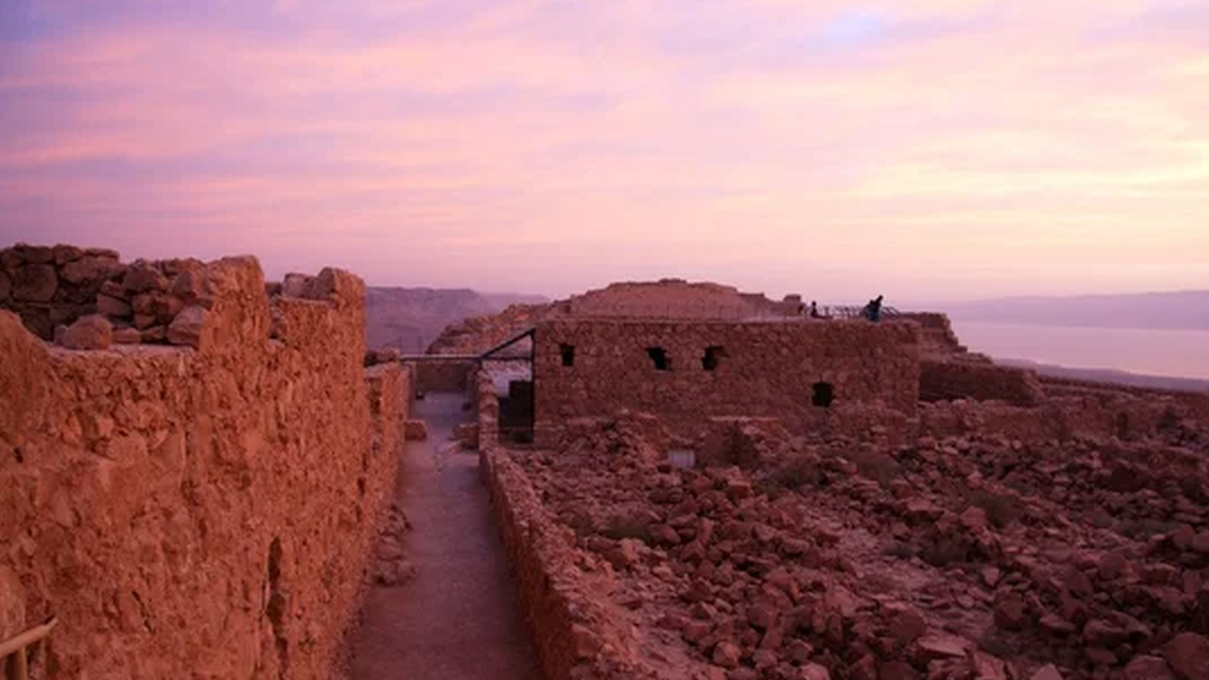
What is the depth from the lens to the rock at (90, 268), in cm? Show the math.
Edge pixels: (60, 274), (119, 262)
Physical size parallel to the image plane ≈ 31.2 cm
Size in pixels = √((119 − 60)² + (274 − 262)²) = 60 px
Focal length ≈ 850 px
Distance from the camera = focal length × physical size / size in pixels = 850 × 31.2 / 60 = 442.0 cm
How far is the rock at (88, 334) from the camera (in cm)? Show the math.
Edge pixels: (58, 332), (112, 332)
Physical size parallel to the image plane ≈ 20.4 cm
Size in pixels = 112 − 58 = 54 px
Distance from the camera = focal length × physical size / size in pixels = 850 × 20.4 / 54 = 321.1 cm
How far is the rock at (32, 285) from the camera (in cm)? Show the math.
Edge pixels: (14, 283), (58, 283)
Physical size parallel to the image plane ≈ 22.9 cm
Size in pixels = 58 − 14 = 44 px
Distance from the camera = focal length × physical size / size in pixels = 850 × 22.9 / 44 = 442.4 cm
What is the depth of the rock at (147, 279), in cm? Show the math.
Edge pixels: (122, 279), (167, 279)
Physical size parallel to the image plane ≈ 20.6 cm
Size in pixels = 167 − 122 = 45 px
Distance from the camera = focal length × physical size / size in pixels = 850 × 20.6 / 45 = 389.1 cm
